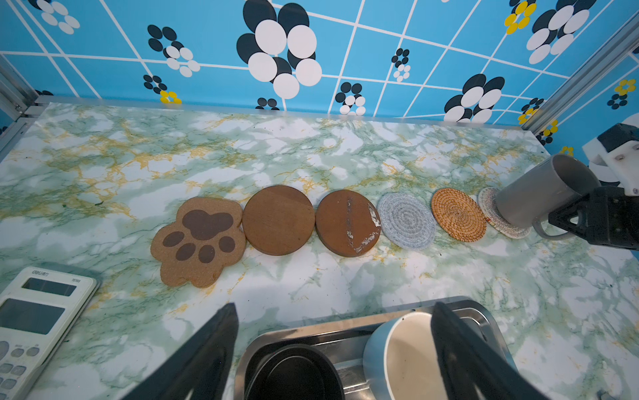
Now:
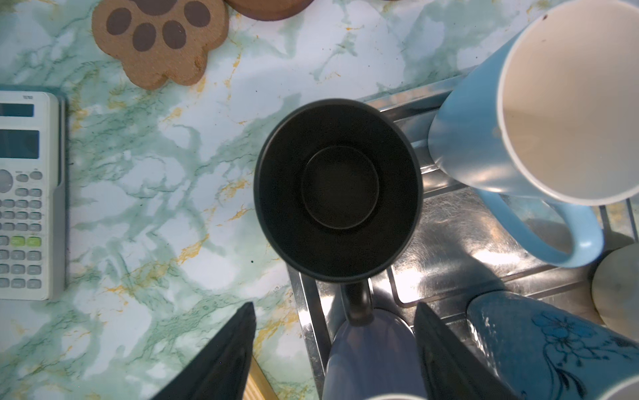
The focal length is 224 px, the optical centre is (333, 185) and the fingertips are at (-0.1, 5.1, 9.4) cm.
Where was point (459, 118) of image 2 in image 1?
[372, 360]
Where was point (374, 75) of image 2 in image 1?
[330, 302]
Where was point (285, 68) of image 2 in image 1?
[272, 287]
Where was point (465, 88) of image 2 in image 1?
[376, 338]
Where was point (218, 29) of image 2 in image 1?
[237, 256]
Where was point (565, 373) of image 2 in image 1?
out of view
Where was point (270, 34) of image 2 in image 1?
[268, 263]
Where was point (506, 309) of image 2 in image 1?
out of view
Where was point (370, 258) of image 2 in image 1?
out of view
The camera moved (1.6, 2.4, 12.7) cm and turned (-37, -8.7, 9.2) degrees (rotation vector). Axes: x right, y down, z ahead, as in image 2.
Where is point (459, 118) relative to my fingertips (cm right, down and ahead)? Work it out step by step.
Same point in image 1: (372, 360)
Lens distortion: small, but non-square pixels can throw off triangulation
Estimated depth ≈ 13.0 cm
Right of the camera ≈ 7.3 cm
Down from the camera ≈ -3.6 cm
From the fingertips = (right, down, depth) - fingertips = (7.3, -3.6, 13.0) - (-0.1, 5.1, 9.4) = (7.4, -8.7, 3.6) cm
Would closing now pinch that exact spot? no
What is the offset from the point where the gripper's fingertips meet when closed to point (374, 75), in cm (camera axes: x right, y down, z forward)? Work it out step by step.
Same point in image 1: (330, 302)
Lens distortion: small, but non-square pixels can throw off triangulation
Estimated depth ≈ 20.1 cm
Right of the camera ≈ 3.7 cm
Down from the camera ≈ -9.2 cm
From the fingertips = (right, down, depth) - fingertips = (3.7, -9.2, 20.1) - (-0.1, 5.1, 9.4) = (3.8, -14.3, 10.7) cm
Would closing now pinch that exact spot? no
